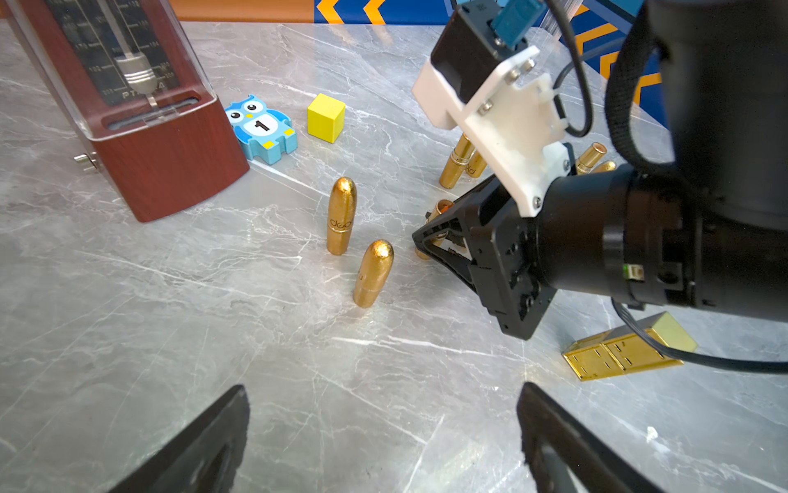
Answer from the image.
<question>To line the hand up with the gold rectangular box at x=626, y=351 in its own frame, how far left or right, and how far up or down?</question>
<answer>6 inches right, 2 inches down.</answer>
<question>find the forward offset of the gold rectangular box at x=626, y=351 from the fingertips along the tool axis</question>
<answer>3 inches.</answer>
